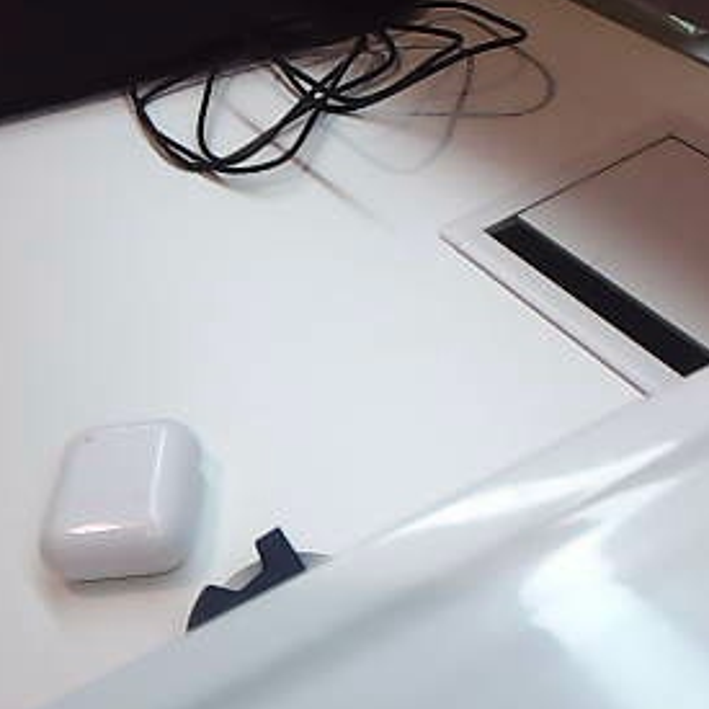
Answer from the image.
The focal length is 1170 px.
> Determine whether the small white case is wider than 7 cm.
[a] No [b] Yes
a
